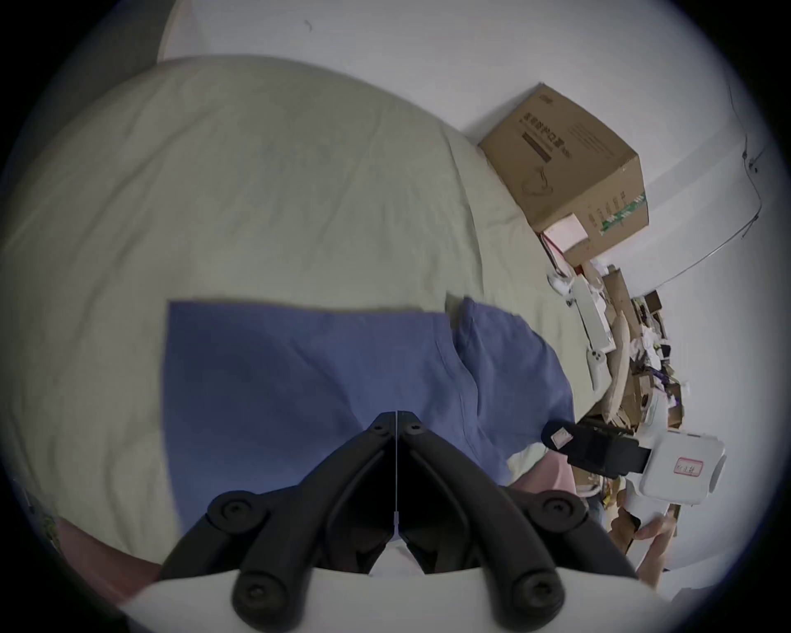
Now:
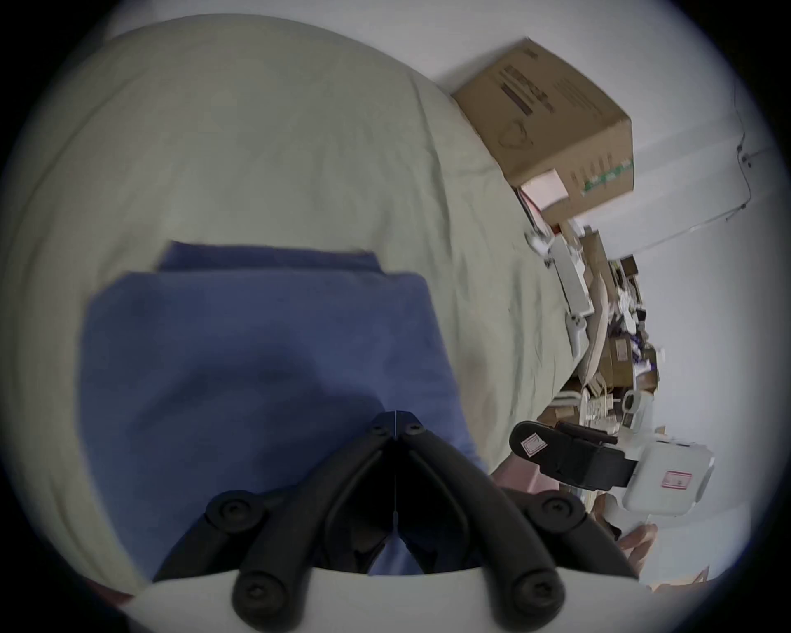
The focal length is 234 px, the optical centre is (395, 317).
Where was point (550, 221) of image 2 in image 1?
[572, 262]
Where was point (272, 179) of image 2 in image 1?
[349, 229]
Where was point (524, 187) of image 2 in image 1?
[547, 232]
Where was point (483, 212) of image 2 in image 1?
[510, 258]
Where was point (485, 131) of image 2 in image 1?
[510, 179]
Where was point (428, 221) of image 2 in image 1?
[465, 268]
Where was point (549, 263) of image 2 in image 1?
[570, 303]
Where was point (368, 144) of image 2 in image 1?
[417, 201]
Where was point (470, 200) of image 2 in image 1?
[498, 248]
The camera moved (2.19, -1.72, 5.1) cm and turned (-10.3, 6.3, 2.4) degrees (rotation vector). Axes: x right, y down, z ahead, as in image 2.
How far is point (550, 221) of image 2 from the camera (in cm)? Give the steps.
Match in image 1: (572, 262)
Lens distortion: too large to triangulate
Depth by eye ~ 86.0 cm
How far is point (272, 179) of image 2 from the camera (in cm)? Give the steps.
Match in image 1: (349, 229)
Lens distortion: too large to triangulate
Depth by eye ~ 14.6 cm
